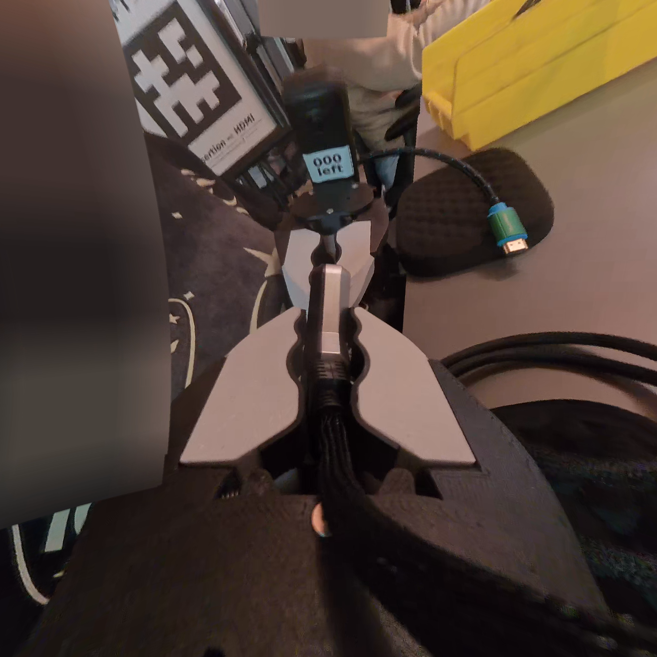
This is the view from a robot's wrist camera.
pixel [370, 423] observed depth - 0.07 m
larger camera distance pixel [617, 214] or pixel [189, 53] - pixel [189, 53]
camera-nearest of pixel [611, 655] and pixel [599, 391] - pixel [611, 655]
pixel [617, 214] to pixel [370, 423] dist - 0.25 m
